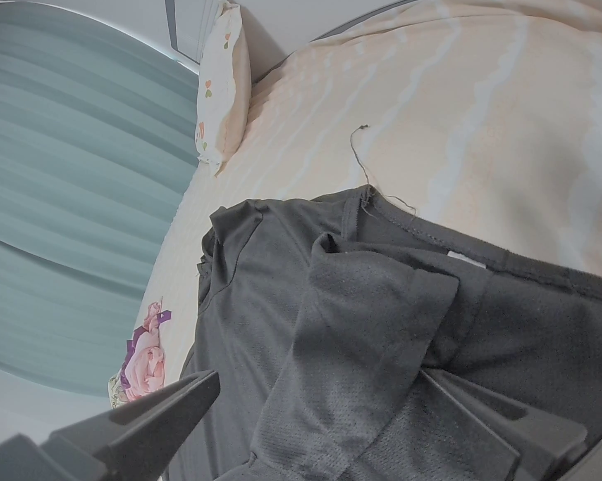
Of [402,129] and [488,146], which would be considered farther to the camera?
[402,129]

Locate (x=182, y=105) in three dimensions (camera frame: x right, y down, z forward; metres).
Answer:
(-0.760, -0.879, 1.172)

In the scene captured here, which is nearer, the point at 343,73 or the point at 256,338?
the point at 256,338

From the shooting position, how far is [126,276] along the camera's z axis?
1347mm

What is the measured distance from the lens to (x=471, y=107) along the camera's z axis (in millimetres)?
107

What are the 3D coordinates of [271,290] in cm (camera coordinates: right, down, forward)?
(-2.4, 4.1, 17.2)

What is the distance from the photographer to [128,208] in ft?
3.996

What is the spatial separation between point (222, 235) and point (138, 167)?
1.390m

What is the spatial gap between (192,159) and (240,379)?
4.978 ft

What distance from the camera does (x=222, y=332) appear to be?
20.2 cm

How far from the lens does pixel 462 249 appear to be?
0.086m

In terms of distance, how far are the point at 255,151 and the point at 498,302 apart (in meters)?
0.405

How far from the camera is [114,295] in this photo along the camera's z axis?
52.38 inches

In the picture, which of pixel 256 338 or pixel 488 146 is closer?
pixel 488 146

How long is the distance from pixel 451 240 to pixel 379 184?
6.6cm

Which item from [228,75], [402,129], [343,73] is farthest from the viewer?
[228,75]

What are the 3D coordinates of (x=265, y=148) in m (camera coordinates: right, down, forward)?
(-0.061, -0.158, 0.352)

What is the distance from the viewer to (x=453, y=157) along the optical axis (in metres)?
0.108

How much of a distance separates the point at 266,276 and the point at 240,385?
3.95 inches

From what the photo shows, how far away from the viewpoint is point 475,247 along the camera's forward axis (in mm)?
81

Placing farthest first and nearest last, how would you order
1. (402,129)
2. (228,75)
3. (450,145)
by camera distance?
(228,75), (402,129), (450,145)

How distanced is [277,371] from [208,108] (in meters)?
0.590

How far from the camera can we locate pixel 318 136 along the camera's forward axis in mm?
237
